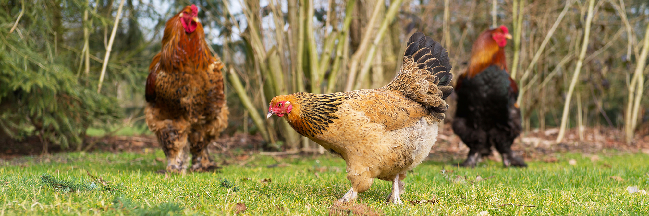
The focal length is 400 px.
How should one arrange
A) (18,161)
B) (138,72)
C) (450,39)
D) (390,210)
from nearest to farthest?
(390,210) → (18,161) → (138,72) → (450,39)

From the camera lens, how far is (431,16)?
10234mm

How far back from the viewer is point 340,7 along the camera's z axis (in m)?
7.97

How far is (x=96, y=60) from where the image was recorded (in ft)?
23.6

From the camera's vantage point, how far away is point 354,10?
28.8 feet

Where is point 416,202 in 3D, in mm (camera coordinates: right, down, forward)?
(761, 782, 3301)

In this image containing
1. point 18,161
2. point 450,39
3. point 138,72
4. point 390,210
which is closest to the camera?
point 390,210

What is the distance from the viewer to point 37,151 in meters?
7.74

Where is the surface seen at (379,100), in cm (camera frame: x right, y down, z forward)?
(48, -7, 350)

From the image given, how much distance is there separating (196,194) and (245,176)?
5.30 feet

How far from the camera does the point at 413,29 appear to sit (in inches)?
335

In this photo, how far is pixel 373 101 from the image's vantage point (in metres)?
3.45

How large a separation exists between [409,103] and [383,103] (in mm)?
321

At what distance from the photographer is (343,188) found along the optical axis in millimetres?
3988

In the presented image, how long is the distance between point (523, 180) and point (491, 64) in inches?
88.8

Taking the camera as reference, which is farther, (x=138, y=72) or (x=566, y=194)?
(x=138, y=72)

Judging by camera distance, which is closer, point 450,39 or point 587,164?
point 587,164

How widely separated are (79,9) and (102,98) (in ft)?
5.13

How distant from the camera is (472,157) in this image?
250 inches

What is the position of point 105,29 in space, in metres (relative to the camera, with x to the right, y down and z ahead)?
(-3.51, -1.26, 6.39)

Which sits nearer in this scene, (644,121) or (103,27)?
(103,27)

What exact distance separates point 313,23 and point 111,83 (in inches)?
167

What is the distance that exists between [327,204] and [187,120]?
8.04 feet
